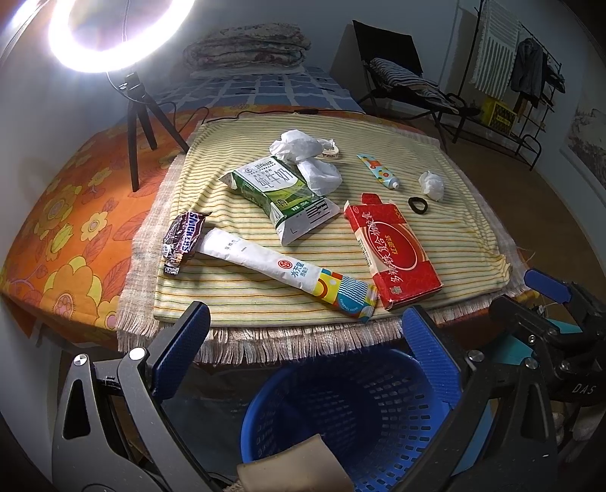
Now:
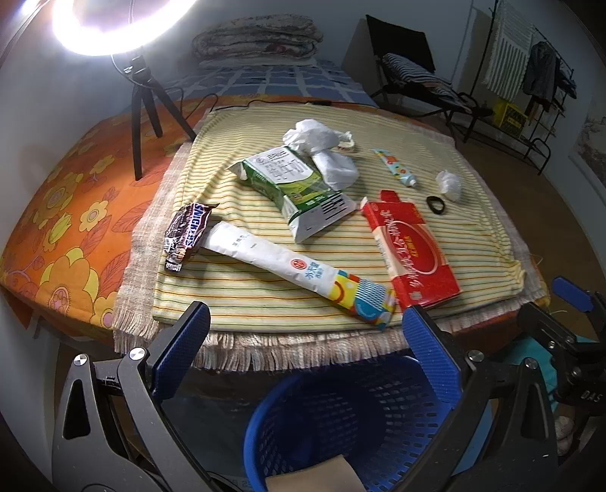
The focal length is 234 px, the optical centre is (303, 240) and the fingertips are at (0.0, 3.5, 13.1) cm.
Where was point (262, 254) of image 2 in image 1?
[252, 256]
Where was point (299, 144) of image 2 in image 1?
[284, 153]
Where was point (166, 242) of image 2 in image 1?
[164, 248]
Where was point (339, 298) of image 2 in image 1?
[323, 293]
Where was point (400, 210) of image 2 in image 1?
[381, 211]
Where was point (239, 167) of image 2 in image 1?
[230, 177]
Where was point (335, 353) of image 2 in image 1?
[321, 345]
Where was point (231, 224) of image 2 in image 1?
[223, 231]
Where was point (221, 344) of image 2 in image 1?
[216, 339]
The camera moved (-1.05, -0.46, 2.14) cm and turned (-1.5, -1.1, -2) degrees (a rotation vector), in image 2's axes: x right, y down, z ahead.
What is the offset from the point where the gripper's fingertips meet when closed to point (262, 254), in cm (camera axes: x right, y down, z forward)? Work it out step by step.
Match in image 1: (252, 256)
Lens distortion: small
With the camera's turn undone = (252, 256) rotated by (1.5, 1.1, 2) degrees = (256, 248)
Shift in x = 256 - 262 = -6 px, too small to triangulate
Depth ≈ 21.2 cm
Right of the camera = (x - centre x) * depth / focal length = (262 - 303) * 21.2 / 234 = -3.7 cm
Down from the camera = (y - centre y) * depth / focal length = (254 - 240) * 21.2 / 234 = 1.3 cm
Offset = (right, down, depth) - fingertips = (-3.7, 1.3, 21.2) - (0.0, 3.5, 13.1) = (-3.7, -2.2, 8.1) cm
Between the fingers? no
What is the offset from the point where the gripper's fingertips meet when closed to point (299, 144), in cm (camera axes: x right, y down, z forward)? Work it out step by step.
Match in image 1: (284, 153)
Lens distortion: small
With the camera's turn undone = (284, 153) rotated by (1.5, 1.1, 2) degrees = (292, 146)
Shift in x = 292 - 299 = -7 px, too small to triangulate
Depth ≈ 27.8 cm
Right of the camera ≈ -0.5 cm
Down from the camera ≈ -12.2 cm
Offset = (right, down, depth) - fingertips = (-0.5, -12.2, 27.8) - (0.0, 3.5, 13.1) = (-0.5, -15.7, 14.7) cm
Between the fingers? no
